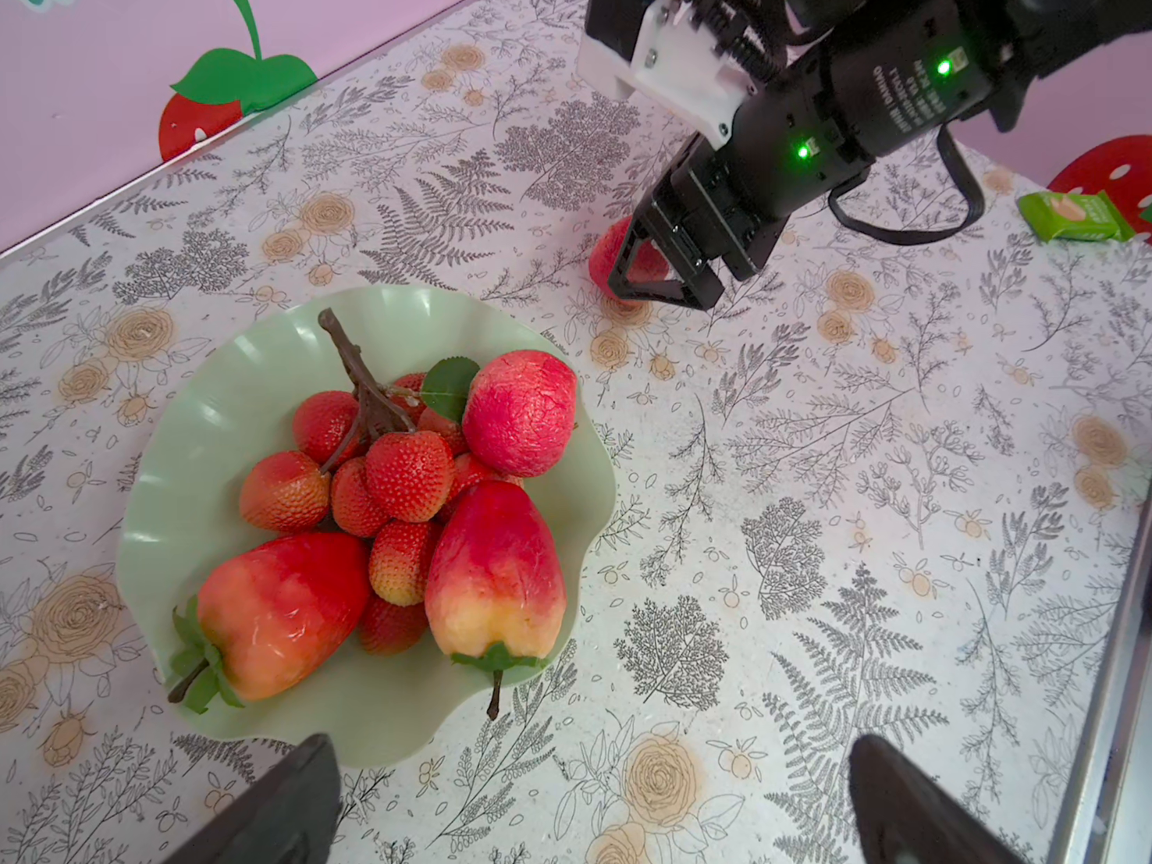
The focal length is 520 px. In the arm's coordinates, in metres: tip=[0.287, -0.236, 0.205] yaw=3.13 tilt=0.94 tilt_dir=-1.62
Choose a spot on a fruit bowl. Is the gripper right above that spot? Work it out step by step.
Fruit bowl: at (379, 701)
Where the gripper would land: (576, 752)
Gap right in the picture: about -0.088 m
Gap up in the picture: about 0.020 m
Picture right, in the arm's axes = (cos(yaw), sin(yaw)) = (cos(3.13), sin(3.13)) = (-1.000, 0.012)
Picture up, in the arm's axes = (-sin(yaw), cos(yaw)) = (-0.012, -1.000)
Move = gap right * picture right + gap up * picture up = -0.088 * (-1.000, 0.012) + 0.020 * (-0.012, -1.000) = (0.088, -0.021) m
New position = tip + move = (0.287, -0.236) + (0.088, -0.021) = (0.375, -0.257) m
Length of the move = sqrt(0.088^2 + (-0.021)^2) = 0.090 m
Lined up (within 0.02 m)? 0.090 >= 0.02, so no
